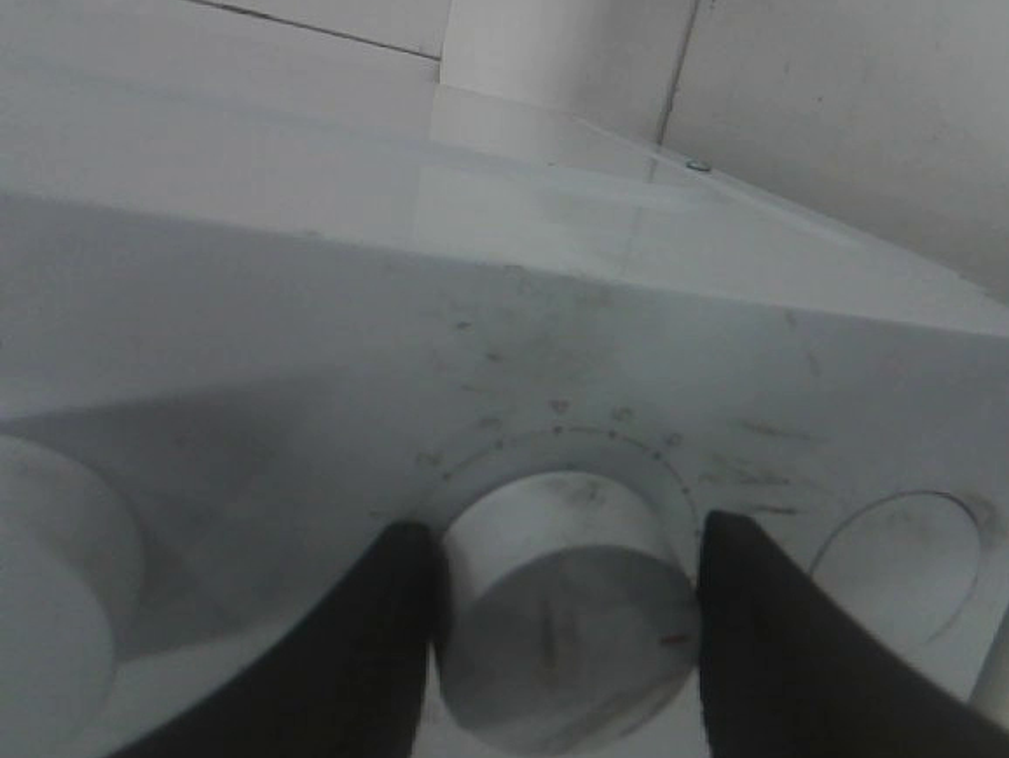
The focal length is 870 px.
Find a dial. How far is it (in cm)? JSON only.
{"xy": [562, 610], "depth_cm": 10.8}
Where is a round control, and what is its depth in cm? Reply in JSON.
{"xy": [53, 568], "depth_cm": 9.7}
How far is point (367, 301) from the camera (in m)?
0.107
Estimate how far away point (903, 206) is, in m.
0.244
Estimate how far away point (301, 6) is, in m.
0.809
